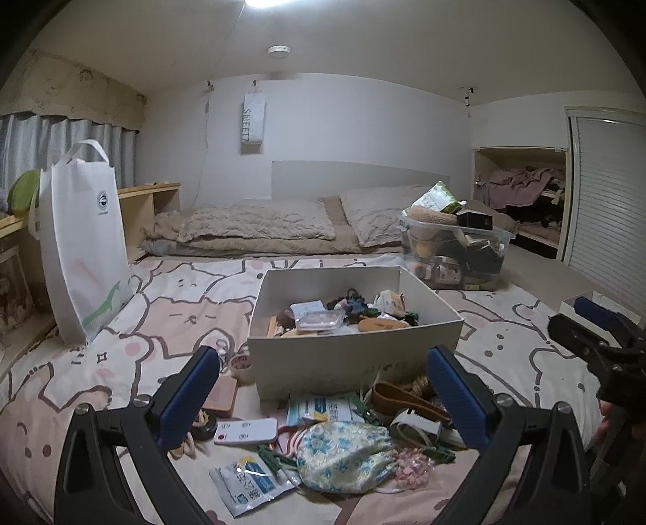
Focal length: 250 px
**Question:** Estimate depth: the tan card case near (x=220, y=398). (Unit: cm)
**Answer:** 30.6cm, roughly.

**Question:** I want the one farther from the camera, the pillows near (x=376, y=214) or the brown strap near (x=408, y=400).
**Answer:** The pillows is the more distant one.

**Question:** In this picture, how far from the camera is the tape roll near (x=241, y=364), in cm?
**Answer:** It's 37.1cm away.

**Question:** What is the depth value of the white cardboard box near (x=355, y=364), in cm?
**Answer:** Its depth is about 31.5cm.

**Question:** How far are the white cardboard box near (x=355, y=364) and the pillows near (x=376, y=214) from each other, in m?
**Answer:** It comes to 0.911m.

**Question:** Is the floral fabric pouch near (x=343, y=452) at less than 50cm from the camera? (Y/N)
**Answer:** Y

